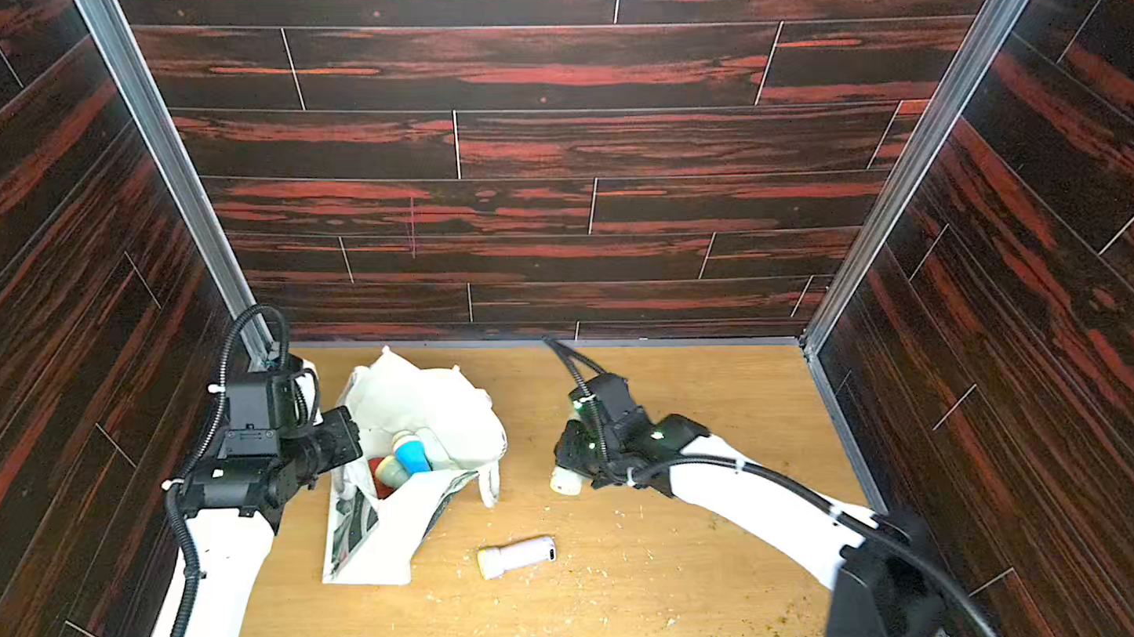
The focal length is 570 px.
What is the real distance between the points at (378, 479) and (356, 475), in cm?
20.8
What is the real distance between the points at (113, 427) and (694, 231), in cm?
97.3
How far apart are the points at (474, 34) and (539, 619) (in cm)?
84.4
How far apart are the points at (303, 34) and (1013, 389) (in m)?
1.060
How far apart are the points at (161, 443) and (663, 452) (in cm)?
77.8
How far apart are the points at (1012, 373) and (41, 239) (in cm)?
122.6
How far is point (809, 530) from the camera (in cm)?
48.5
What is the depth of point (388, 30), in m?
0.775
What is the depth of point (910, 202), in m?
0.959
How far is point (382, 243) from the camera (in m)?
1.041
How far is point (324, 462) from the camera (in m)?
0.651
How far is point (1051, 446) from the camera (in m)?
0.702
